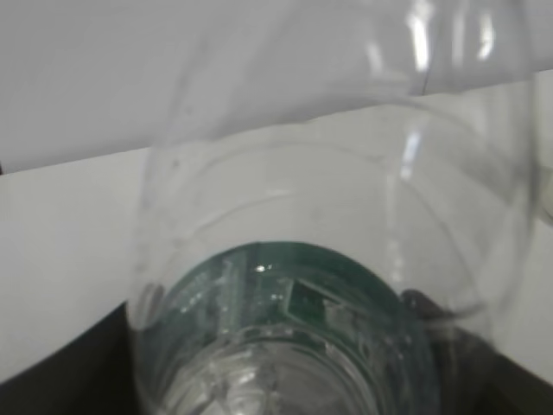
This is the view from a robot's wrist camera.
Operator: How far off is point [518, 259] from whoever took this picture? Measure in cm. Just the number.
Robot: 23.5
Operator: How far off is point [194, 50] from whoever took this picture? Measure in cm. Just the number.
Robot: 27.8
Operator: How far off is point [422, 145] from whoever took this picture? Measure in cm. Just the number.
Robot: 35.2
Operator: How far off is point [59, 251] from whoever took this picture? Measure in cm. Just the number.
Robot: 19.9
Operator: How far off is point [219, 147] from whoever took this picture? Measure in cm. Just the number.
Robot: 30.9
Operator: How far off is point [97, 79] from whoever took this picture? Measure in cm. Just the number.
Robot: 25.1
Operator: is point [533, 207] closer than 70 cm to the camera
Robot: Yes.
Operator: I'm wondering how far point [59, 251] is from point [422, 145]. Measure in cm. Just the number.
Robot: 27.8
